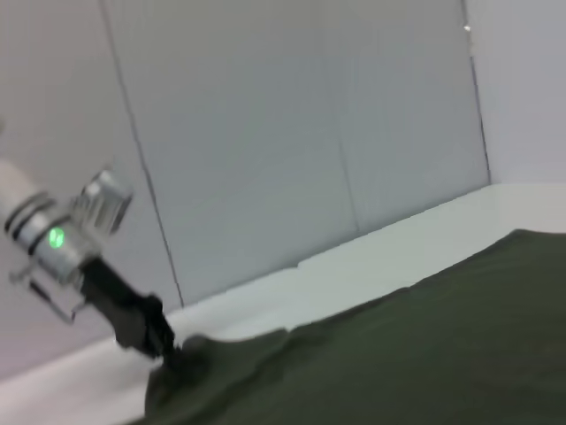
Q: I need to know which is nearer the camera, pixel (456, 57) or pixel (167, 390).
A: pixel (167, 390)
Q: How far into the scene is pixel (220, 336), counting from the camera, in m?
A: 0.701m or so.
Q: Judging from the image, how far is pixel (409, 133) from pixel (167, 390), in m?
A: Just about 0.766m.
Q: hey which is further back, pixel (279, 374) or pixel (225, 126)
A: I think pixel (225, 126).
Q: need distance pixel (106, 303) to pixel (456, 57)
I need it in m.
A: Just about 0.926m.
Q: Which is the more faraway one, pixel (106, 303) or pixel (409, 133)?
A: The more distant is pixel (409, 133).
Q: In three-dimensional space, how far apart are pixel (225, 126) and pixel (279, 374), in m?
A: Around 0.501m, point to point.
